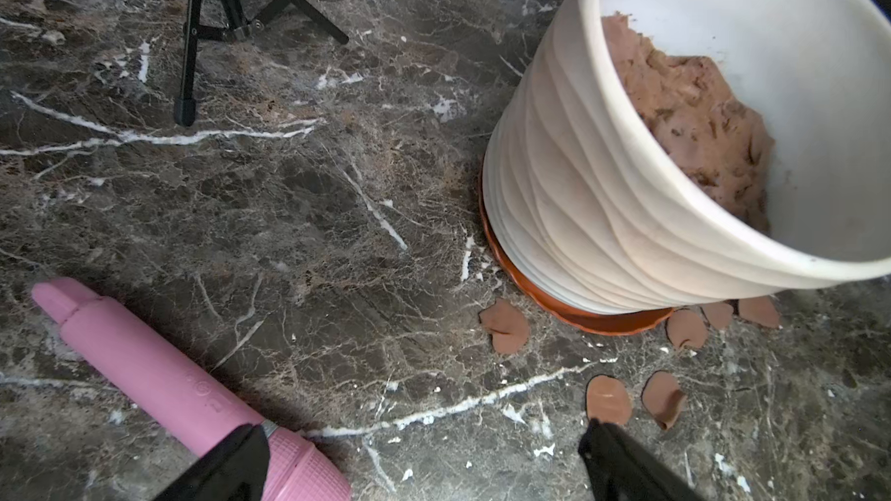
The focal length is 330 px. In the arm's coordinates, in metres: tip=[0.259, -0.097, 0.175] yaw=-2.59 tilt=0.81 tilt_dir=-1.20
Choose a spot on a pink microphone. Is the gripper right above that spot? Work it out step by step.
Pink microphone: pixel (306, 494)
Spot straight below the gripper: (384, 396)
Offset right in the picture ~ -0.045 m
Offset up in the picture ~ -0.046 m
Picture right, in the arm's axes = (cos(yaw), sin(yaw)) = (cos(-2.59), sin(-2.59)) = (-0.852, -0.524)
Picture up, in the arm's axes = (-sin(yaw), cos(yaw)) = (0.524, -0.852)
Move = offset right * picture right + offset up * picture up = -0.045 * (-0.852, -0.524) + (-0.046) * (0.524, -0.852) = (0.014, 0.063) m
Target = tip + move = (0.259, -0.097) + (0.014, 0.063) = (0.273, -0.034) m
Distance to move = sqrt(0.014**2 + 0.063**2) = 0.065 m
Lined up (within 0.02 m)? 0.065 >= 0.02, so no
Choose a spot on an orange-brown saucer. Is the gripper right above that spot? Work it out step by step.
Orange-brown saucer: pixel (613, 325)
Spot straight below the gripper: (384, 396)
Offset right in the picture ~ 0.186 m
Offset up in the picture ~ 0.049 m
Picture right, in the arm's axes = (cos(yaw), sin(yaw)) = (cos(-2.59), sin(-2.59)) = (-0.852, -0.524)
Picture up, in the arm's axes = (-sin(yaw), cos(yaw)) = (0.524, -0.852)
Move = offset right * picture right + offset up * picture up = 0.186 * (-0.852, -0.524) + 0.049 * (0.524, -0.852) = (-0.133, -0.139) m
Target = tip + move = (0.259, -0.097) + (-0.133, -0.139) = (0.126, -0.236) m
Distance to move = sqrt((-0.133)**2 + (-0.139)**2) = 0.192 m
Lined up (within 0.02 m)? 0.192 >= 0.02, so no
